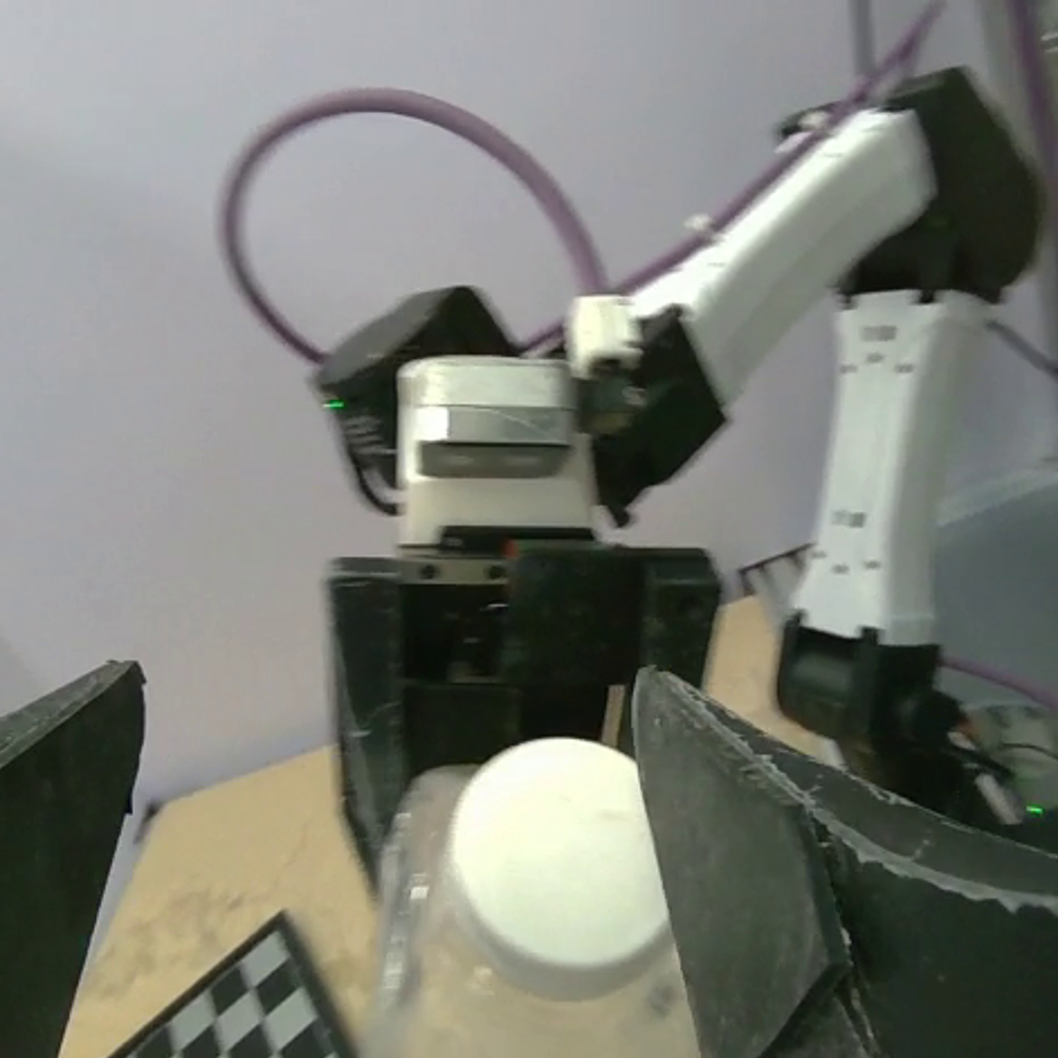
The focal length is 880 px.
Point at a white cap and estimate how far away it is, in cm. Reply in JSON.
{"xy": [551, 865], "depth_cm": 14.1}
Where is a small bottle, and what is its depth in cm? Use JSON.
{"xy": [526, 949], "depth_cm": 13.5}
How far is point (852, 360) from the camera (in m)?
0.496
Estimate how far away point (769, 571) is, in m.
0.822
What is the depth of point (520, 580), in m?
0.262
